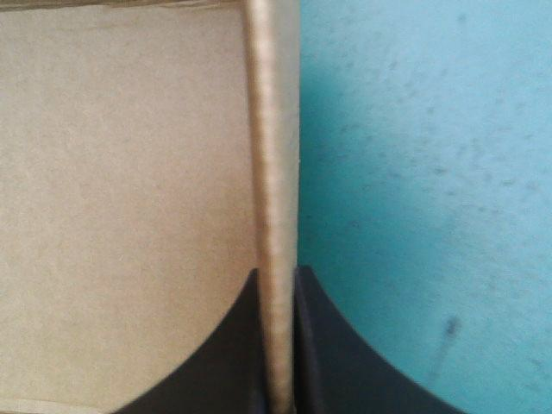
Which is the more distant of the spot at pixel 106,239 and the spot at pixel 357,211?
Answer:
the spot at pixel 357,211
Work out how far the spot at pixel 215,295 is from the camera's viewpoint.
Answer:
around 0.179 meters
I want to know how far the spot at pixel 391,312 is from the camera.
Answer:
around 0.216 meters
